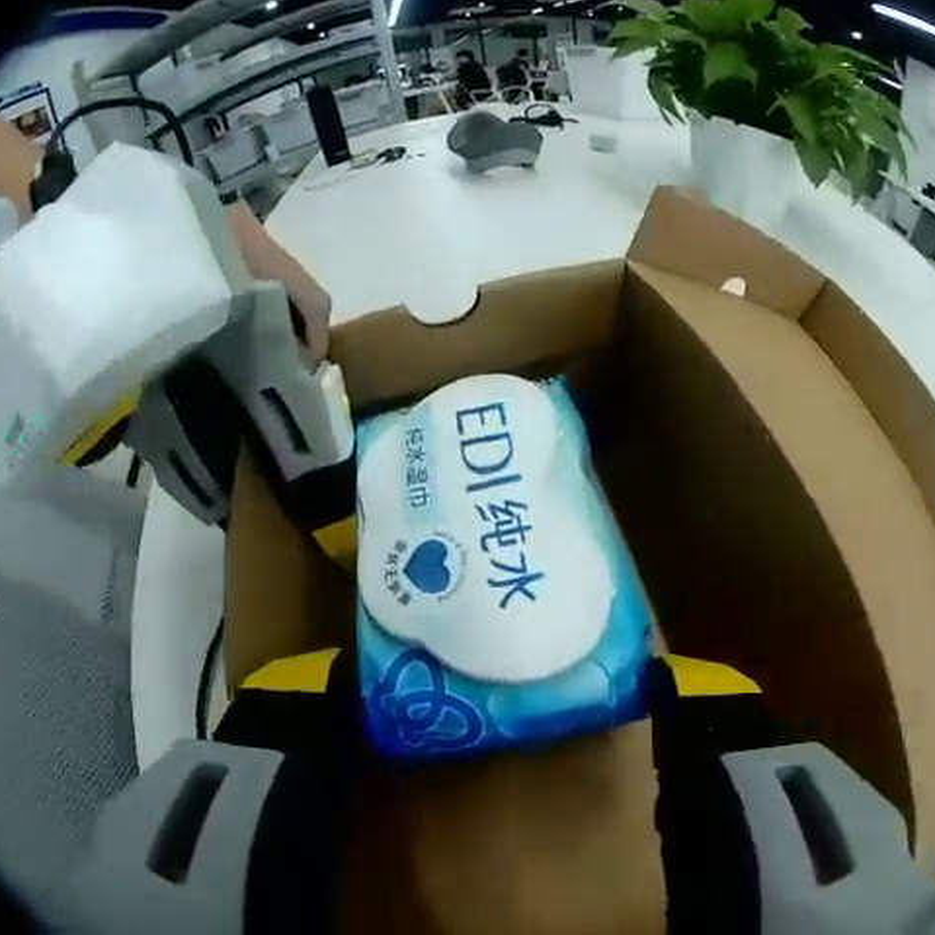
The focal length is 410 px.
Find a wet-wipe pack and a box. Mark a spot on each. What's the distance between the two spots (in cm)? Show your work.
Wet-wipe pack: at (502, 608), depth ≈ 10.6 cm
Box: at (797, 494), depth ≈ 8.6 cm
Gap in the image plane ≈ 8.3 cm
Depth gap = 10.6 − 8.6 = 2.0 cm
Total distance = √(gap in the image plane² + depth gap²) = √(8.3² + 2.0²) = 8.5 cm
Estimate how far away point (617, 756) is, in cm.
12.5
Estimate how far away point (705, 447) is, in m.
0.12
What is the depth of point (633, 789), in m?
0.12
